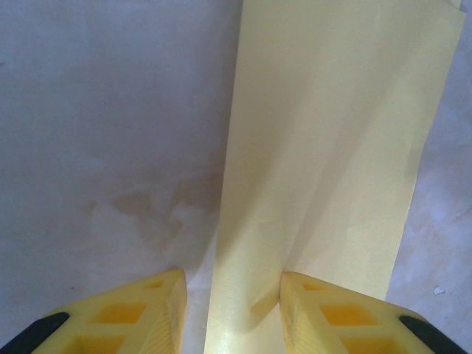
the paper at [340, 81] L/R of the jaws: Right.
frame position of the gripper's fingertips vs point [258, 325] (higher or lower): Higher.
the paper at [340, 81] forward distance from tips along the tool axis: 2.9cm.
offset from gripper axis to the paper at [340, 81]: Right 3.5cm, up 5.9cm.
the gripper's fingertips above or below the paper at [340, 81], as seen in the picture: Below.
